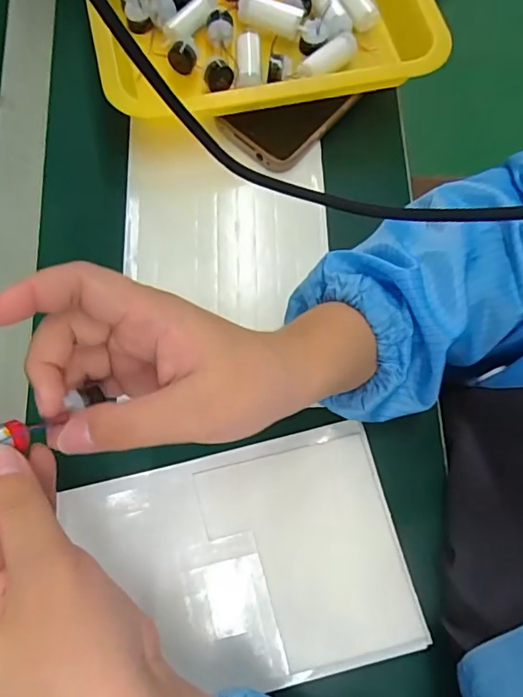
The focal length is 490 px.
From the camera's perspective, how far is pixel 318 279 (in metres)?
0.317

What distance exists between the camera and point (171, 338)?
0.224m

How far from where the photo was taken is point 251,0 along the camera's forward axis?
0.419 m

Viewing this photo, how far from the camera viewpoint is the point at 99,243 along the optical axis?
387mm

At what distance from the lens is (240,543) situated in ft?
1.044

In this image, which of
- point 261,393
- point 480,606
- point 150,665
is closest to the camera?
point 150,665

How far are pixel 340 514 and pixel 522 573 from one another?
11.3 centimetres

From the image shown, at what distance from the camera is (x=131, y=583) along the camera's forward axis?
0.970ft

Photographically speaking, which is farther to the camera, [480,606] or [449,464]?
[449,464]

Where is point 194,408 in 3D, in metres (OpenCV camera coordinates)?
(-0.031, 0.028, 0.224)

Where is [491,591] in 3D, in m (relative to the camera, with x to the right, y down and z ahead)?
(0.123, 0.132, 0.265)

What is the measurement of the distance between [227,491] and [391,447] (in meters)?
0.124

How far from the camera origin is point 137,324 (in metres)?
0.225

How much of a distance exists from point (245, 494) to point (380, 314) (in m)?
0.146

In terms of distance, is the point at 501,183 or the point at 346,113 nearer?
the point at 501,183

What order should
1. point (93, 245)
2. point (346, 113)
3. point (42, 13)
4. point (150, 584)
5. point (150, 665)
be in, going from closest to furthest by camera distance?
point (150, 665) < point (150, 584) < point (93, 245) < point (346, 113) < point (42, 13)

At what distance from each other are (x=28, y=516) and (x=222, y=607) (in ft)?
0.542

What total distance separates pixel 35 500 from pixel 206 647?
0.537 feet

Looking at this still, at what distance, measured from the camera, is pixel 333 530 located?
328mm

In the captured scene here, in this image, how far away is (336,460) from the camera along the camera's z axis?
13.43 inches

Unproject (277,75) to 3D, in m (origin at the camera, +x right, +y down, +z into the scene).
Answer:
(0.010, -0.209, 0.409)

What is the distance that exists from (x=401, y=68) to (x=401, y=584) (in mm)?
368
